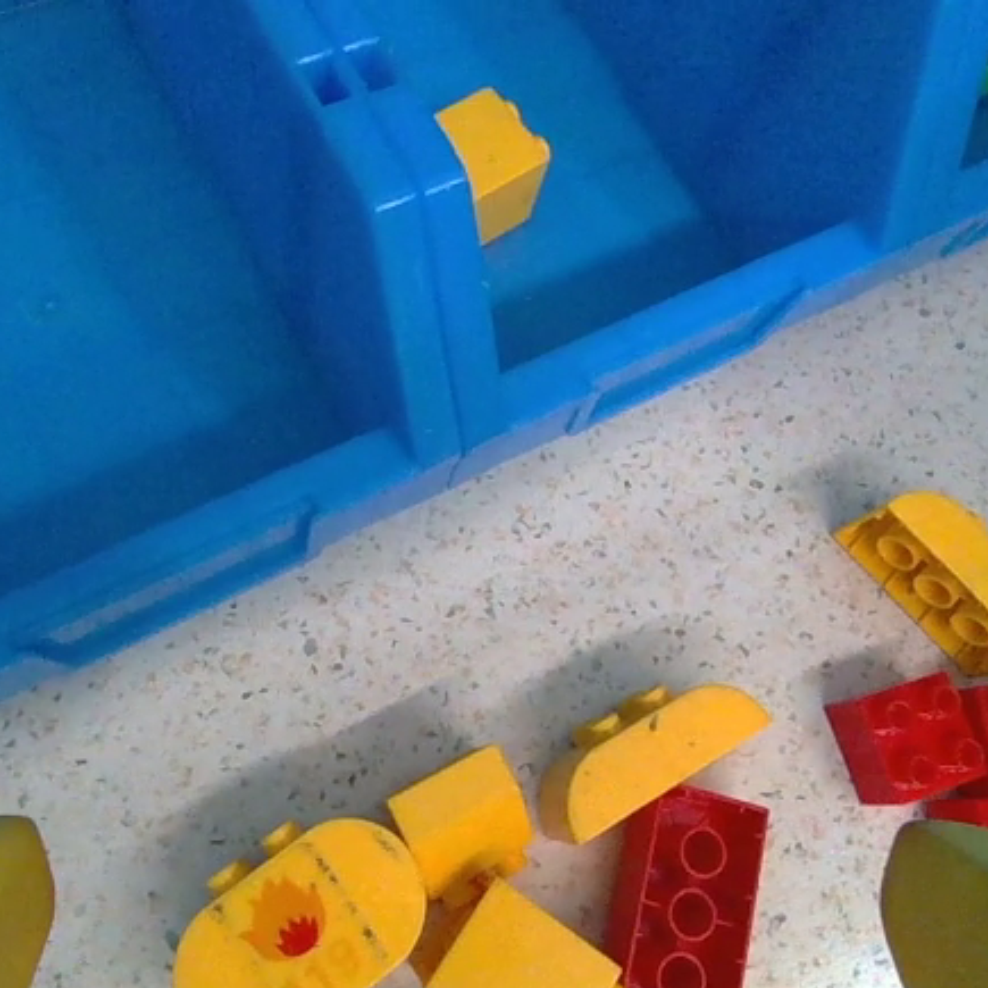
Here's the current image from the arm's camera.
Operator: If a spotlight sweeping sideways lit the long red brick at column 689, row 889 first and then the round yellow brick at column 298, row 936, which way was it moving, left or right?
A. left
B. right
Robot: A
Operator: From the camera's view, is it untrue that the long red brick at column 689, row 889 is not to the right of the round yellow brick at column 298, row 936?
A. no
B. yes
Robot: B
